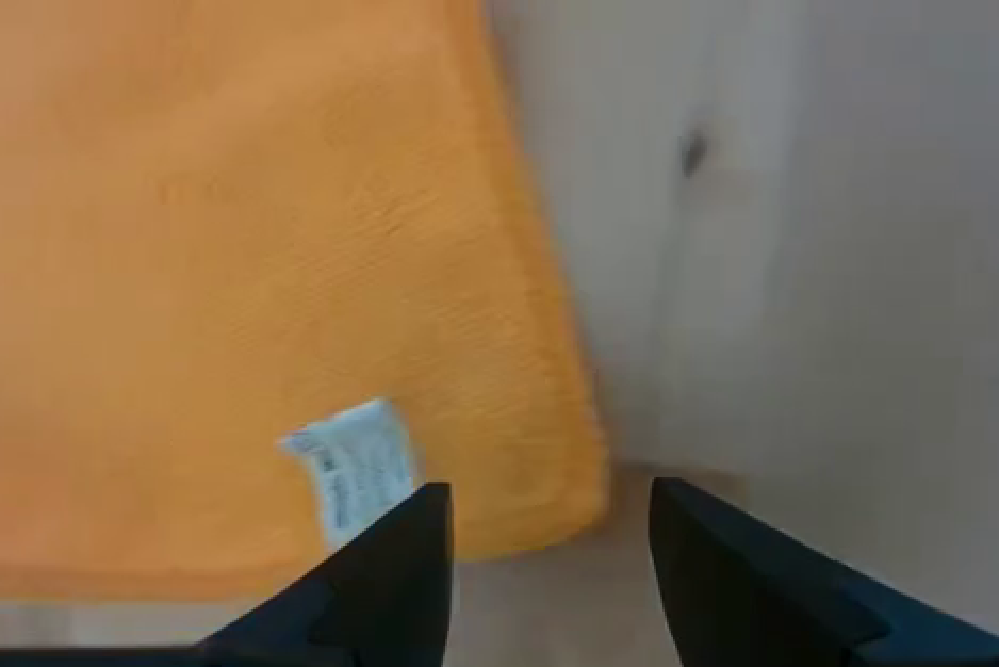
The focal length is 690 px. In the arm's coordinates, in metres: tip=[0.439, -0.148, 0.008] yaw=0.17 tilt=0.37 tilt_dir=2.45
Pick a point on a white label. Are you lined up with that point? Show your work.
White label: at (350, 467)
Where the gripper would land: (555, 499)
Error right in the image ≈ -0.037 m
Error up in the image ≈ 0.004 m
Image right, in the arm's axes = (cos(yaw), sin(yaw)) = (cos(0.17), sin(0.17)) = (0.986, 0.169)
Image up, in the arm's axes = (-sin(yaw), cos(yaw)) = (-0.169, 0.986)
Move = error right · image right + error up · image up = -0.037 · (0.986, 0.169) + 0.004 · (-0.169, 0.986) = (-0.037, -0.002) m
Target = tip + move = (0.439, -0.148) + (-0.037, -0.002) = (0.402, -0.150) m
Distance to move = √((-0.037)² + (-0.002)²) = 0.037 m
Lined up (within 0.02 m)? 0.037 ≥ 0.02, so no
